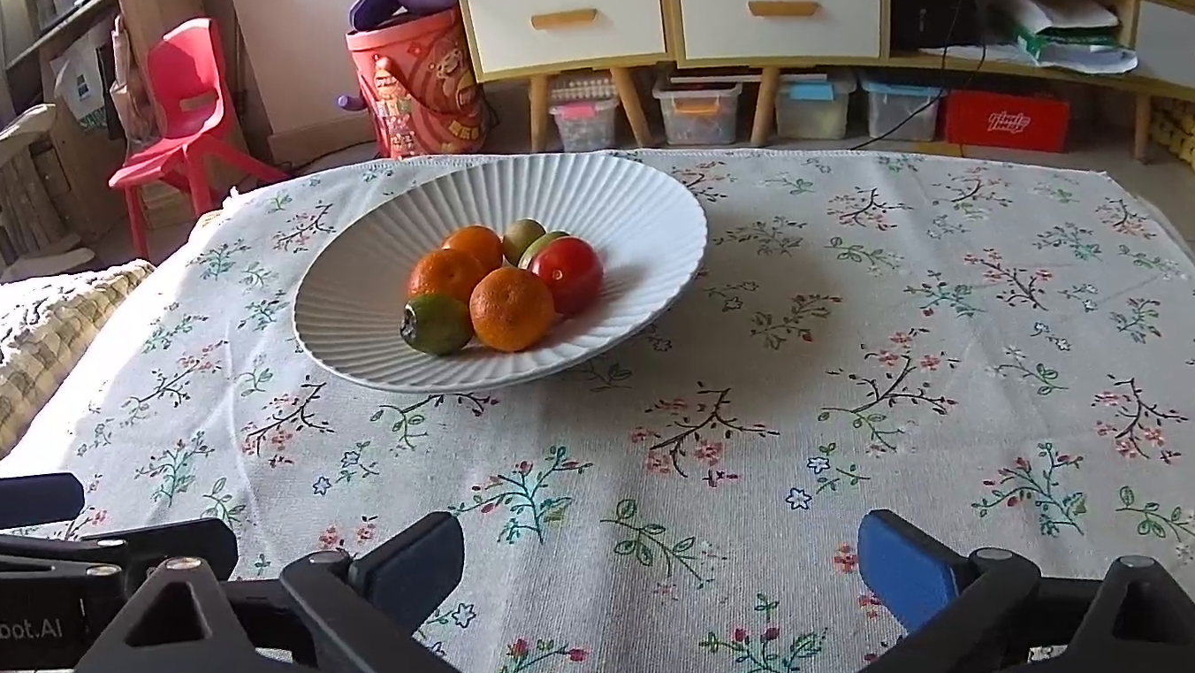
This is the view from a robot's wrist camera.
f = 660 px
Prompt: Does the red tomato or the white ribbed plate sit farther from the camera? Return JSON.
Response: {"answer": "white ribbed plate"}

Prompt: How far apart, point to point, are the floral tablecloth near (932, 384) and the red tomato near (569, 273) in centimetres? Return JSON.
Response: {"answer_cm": 16.5}

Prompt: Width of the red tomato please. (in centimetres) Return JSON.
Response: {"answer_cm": 2.6}

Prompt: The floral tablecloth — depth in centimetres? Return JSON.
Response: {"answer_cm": 26.9}

